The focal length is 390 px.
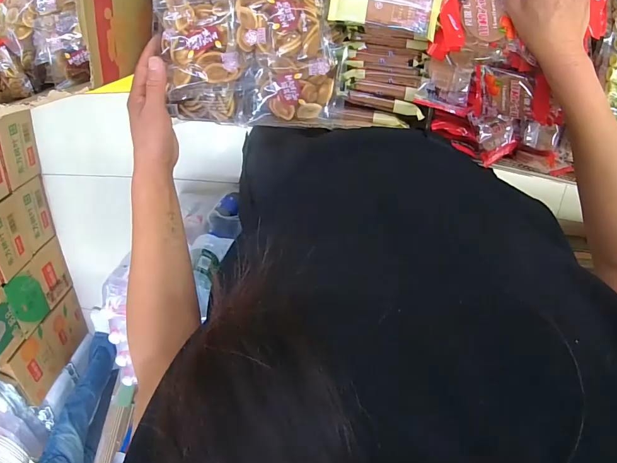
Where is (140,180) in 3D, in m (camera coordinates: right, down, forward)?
(-0.169, -0.053, 0.364)

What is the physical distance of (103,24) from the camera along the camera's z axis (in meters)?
0.31

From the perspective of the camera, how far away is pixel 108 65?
330 millimetres

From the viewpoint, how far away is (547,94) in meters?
0.33

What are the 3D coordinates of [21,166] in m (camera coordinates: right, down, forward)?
(-1.238, -0.290, 1.323)

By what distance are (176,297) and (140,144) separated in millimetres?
160

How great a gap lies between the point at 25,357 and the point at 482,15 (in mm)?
2069

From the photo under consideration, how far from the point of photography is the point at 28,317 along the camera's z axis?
4.788 ft

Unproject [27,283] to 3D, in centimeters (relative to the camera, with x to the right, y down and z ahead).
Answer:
(-132.6, 24.3, 146.8)

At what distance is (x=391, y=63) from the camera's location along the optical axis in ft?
1.27

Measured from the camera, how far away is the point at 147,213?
36.6 cm

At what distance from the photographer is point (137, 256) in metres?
0.36

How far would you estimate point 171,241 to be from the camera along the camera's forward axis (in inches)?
14.88

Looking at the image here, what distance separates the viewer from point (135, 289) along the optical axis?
1.172 ft
